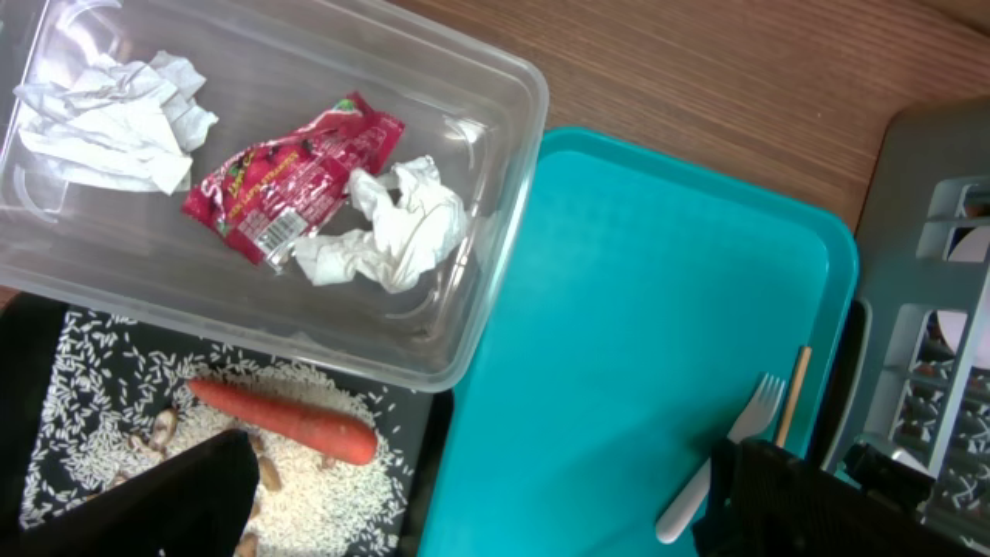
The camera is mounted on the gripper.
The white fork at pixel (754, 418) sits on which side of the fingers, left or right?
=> I'd say right.
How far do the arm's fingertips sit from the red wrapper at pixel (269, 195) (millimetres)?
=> Distance is 283mm.
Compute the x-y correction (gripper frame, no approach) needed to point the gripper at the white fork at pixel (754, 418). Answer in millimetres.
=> To center the white fork at pixel (754, 418) on the tool axis, the gripper moves 214mm to the right and 214mm down.
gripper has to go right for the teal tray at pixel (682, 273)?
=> yes
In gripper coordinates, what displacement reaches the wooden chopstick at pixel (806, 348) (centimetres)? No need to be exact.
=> Move the gripper 26cm to the right, 17cm down and 28cm forward.
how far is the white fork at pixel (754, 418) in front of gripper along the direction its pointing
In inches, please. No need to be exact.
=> Around 10in forward.
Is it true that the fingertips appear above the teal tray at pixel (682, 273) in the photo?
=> No.
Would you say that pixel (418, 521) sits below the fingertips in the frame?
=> Yes.
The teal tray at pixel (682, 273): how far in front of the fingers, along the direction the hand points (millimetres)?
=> Around 292mm to go.
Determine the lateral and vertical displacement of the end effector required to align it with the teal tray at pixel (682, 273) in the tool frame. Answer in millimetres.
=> To center the teal tray at pixel (682, 273) on the tool axis, the gripper moves 149mm to the right and 99mm down.
